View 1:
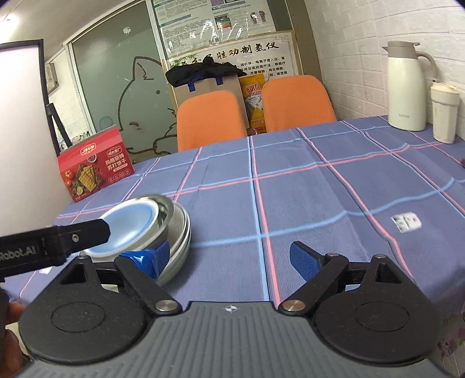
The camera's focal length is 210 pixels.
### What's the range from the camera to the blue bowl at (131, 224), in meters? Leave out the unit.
0.285

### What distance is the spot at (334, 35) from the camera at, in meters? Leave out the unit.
0.883

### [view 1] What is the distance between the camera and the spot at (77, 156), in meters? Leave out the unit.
0.533

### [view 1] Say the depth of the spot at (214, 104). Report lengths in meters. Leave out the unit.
1.036

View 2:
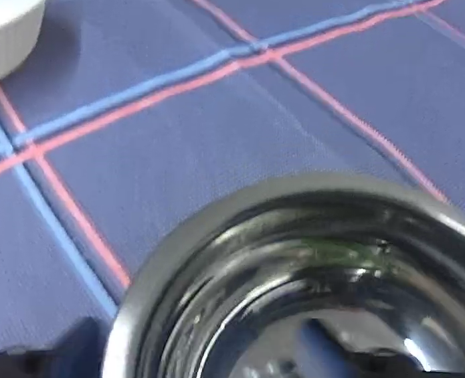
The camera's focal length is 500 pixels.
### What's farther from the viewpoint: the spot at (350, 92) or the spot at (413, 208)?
spot at (350, 92)

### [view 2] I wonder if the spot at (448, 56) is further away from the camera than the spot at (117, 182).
yes

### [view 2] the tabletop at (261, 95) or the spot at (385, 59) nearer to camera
tabletop at (261, 95)

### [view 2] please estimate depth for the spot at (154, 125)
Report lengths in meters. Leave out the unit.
0.239

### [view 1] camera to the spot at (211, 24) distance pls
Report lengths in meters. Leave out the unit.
1.184

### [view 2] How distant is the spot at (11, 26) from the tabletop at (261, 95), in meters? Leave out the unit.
0.133

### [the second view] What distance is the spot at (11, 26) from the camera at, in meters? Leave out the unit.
0.212

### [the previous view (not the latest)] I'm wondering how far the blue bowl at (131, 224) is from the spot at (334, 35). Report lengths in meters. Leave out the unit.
1.303

